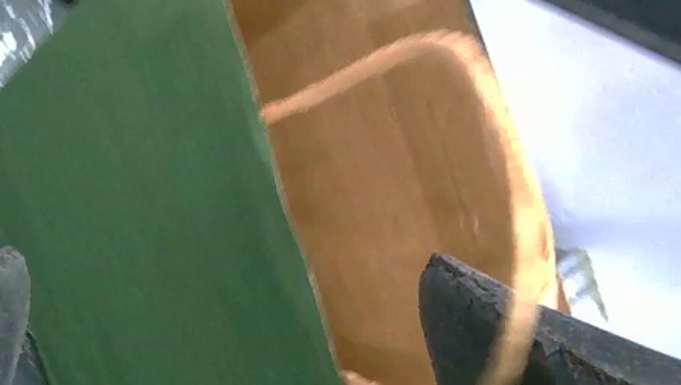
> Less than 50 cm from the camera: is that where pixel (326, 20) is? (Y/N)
Y
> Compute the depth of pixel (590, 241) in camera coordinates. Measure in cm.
80.6 cm
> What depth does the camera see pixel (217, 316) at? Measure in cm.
20.9 cm
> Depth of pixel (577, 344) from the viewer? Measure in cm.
9.7 cm
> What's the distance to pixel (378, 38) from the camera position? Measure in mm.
249 mm
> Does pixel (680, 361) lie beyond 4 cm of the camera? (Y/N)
Y
